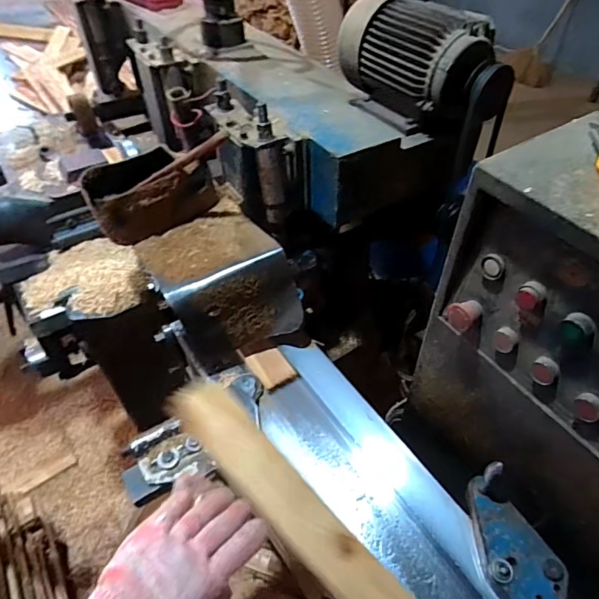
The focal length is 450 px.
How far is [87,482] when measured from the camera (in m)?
1.432

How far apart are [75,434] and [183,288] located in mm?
1106

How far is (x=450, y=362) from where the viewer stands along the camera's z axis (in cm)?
62.3

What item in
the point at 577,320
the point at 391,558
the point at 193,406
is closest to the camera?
the point at 577,320

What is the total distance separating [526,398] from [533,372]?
0.158ft

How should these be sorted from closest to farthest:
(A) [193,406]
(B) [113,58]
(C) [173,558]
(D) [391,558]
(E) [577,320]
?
(C) [173,558] < (E) [577,320] < (A) [193,406] < (D) [391,558] < (B) [113,58]

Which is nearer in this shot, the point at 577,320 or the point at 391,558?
the point at 577,320

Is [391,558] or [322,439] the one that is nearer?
[391,558]

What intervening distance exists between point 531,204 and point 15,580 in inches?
45.01

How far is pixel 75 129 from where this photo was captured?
1427mm

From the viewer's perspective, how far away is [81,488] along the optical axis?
1.420m

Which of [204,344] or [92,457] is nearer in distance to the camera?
[204,344]

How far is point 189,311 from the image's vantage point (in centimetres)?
71.7

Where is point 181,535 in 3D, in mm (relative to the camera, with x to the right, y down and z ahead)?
(-100, 201, 383)

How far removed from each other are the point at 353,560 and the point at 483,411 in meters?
0.270

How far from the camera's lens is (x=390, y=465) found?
668 mm

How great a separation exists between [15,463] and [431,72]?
5.284 feet

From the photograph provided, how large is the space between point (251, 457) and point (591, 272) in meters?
0.414

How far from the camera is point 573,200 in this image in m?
0.400

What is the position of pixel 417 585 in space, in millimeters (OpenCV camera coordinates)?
(154, 372, 567)

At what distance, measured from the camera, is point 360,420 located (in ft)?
2.370

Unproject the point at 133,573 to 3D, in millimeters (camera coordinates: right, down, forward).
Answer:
(-131, 218, 361)

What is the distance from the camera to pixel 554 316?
1.504 feet
